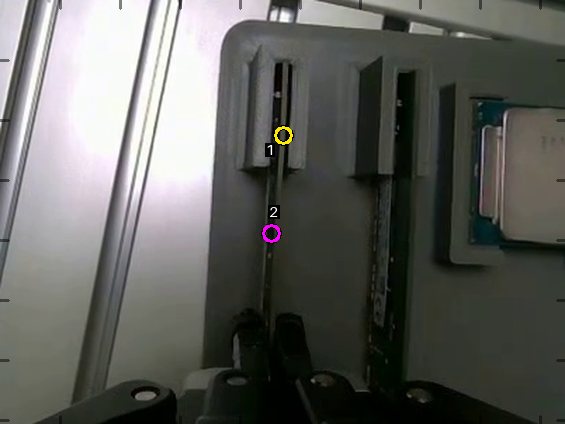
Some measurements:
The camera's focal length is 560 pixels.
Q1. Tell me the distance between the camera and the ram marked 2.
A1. 16.8 centimetres.

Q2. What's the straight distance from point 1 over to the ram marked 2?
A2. 3.1 centimetres.

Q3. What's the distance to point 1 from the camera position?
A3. 15.5 centimetres.

